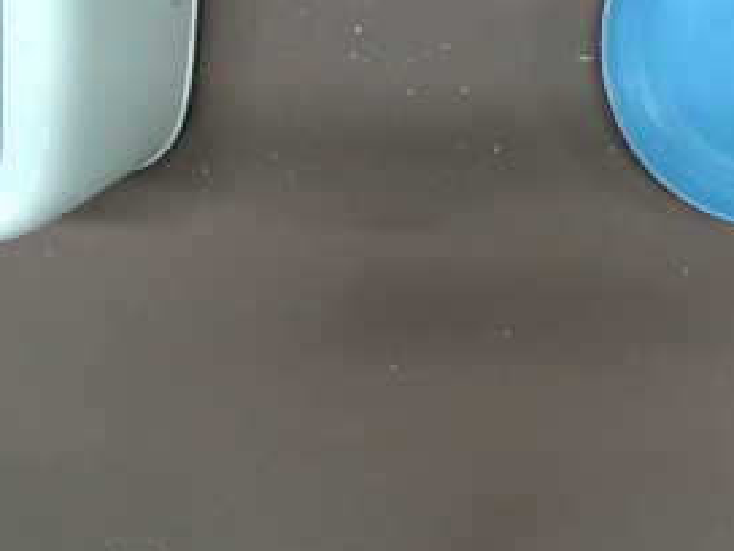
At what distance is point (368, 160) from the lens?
57.3cm

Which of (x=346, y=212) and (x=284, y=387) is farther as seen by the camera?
(x=284, y=387)

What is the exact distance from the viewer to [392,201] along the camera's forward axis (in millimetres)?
579

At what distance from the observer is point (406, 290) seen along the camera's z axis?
596mm

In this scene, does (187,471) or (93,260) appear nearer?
(93,260)

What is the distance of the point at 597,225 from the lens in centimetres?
56.5

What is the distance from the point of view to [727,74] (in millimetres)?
517

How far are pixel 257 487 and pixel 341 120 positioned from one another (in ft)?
0.763

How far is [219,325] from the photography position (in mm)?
622

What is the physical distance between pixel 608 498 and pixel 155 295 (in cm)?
28.9

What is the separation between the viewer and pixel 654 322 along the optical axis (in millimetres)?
580

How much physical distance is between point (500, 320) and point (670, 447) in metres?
0.128

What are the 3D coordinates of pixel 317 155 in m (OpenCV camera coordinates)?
(-0.026, -0.066, 0.576)

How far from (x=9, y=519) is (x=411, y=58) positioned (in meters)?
0.379

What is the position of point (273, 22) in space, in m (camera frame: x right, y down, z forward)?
(-0.048, -0.132, 0.554)

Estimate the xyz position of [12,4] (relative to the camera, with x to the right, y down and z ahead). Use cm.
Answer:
(-12.9, -10.1, 40.3)

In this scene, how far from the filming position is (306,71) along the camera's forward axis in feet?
1.837

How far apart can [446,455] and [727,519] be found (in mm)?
174

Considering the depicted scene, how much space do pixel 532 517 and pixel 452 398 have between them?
9.2cm

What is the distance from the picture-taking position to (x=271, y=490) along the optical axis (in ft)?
2.154
